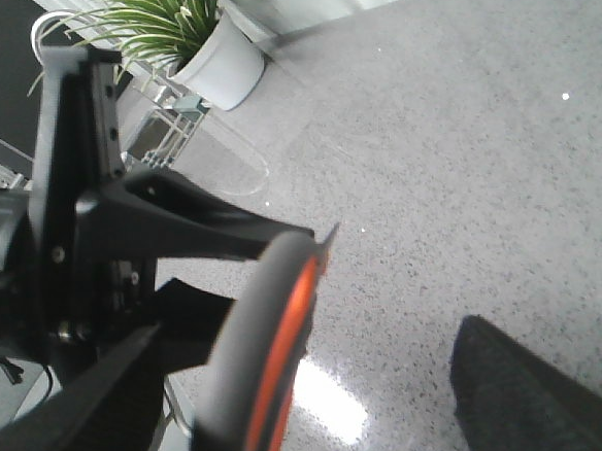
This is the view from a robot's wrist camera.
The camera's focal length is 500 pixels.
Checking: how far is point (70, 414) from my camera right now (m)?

0.08 m

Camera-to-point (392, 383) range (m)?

0.40 m

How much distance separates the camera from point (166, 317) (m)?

0.19 m

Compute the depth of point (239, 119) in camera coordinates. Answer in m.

1.01 m

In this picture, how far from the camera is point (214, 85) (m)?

1.01 m

